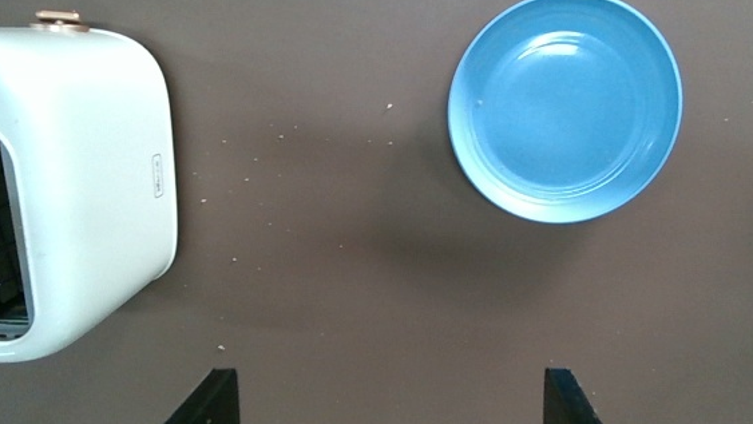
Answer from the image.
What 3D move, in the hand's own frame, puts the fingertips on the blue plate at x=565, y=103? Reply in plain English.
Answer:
Move 13.2 cm right, 10.7 cm up and 30.2 cm forward.
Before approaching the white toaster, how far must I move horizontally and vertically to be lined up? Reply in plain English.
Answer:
Adjust 21.9 cm left and 6.1 cm up.
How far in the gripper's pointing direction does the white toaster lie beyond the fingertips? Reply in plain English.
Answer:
18.5 cm more.
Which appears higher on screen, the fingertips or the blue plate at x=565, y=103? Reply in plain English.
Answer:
The blue plate at x=565, y=103 is higher in the 2D image.
